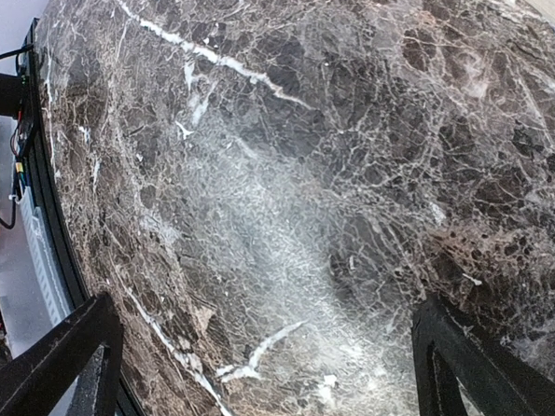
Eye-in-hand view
<question>The point at (511,247) — depth? (in mm)</question>
<answer>97</answer>
<question>distance from camera to the point at (514,87)? (in mm)</question>
<answer>94</answer>
<question>So is the tabletop at pixel (256,167) further from the camera than 300 mm, would you say? (Y/N)</question>
<answer>N</answer>
<question>I'm wondering how far the tabletop at pixel (256,167) is from the point at (254,269). (in mm)</question>
<answer>49</answer>
<question>Tell me the distance from the viewpoint to the point at (304,189). (in mm)</question>
<answer>140</answer>
<question>What distance separates the point at (254,269) from the camera? (in mm)</question>
<answer>154</answer>
<question>Give an estimate of the distance between the point at (304,189) and the point at (329,358). (in mm)</question>
<answer>78</answer>
